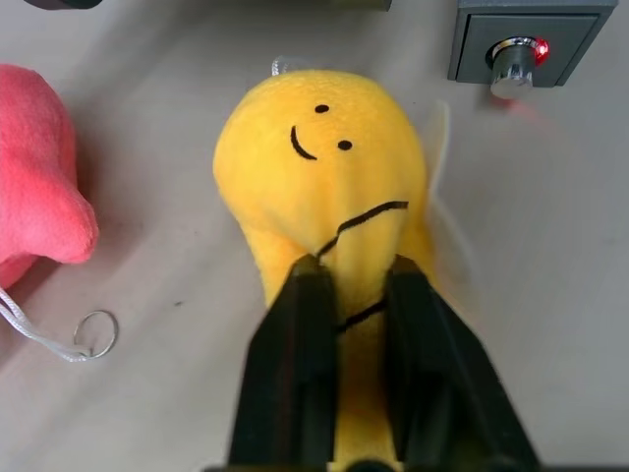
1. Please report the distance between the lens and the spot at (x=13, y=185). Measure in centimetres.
10.8
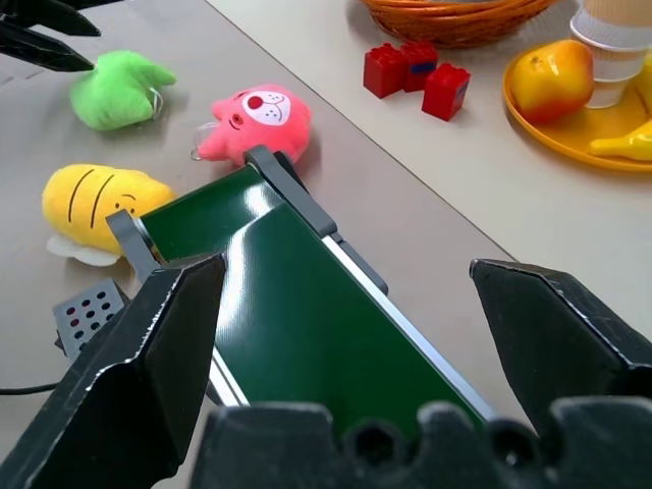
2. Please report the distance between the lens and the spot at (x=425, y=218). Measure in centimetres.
32.2
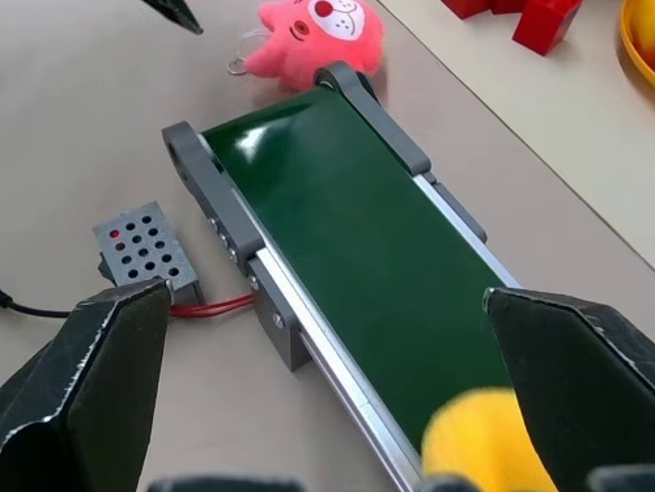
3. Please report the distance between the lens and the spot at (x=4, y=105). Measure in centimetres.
35.9
